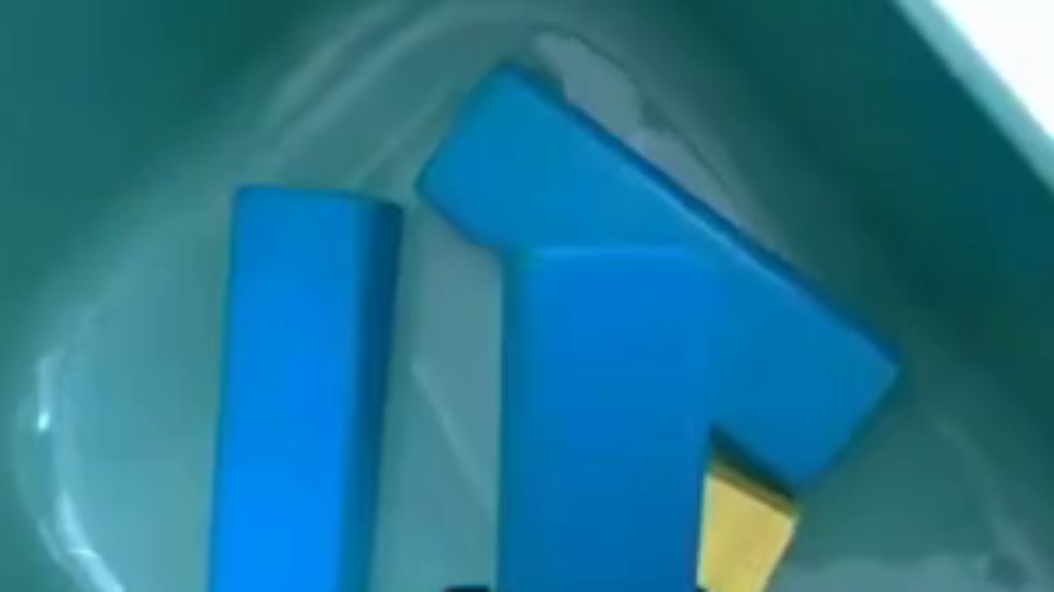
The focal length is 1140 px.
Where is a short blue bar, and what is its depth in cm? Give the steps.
Location: (302, 408)
Edge pixels: (223, 411), (384, 423)
Apparent size = √((384 − 223)² + (423 − 411)²) = 161 px
Real size ≈ 2.7 cm
Depth = focal length × real size / apparent size = 1140 × 2.7 / 161 = 19.1 cm
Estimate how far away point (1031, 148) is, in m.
0.100
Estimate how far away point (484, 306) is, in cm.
19.4
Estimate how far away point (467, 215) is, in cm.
17.8
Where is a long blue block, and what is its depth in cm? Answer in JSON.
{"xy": [600, 502], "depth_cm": 8.1}
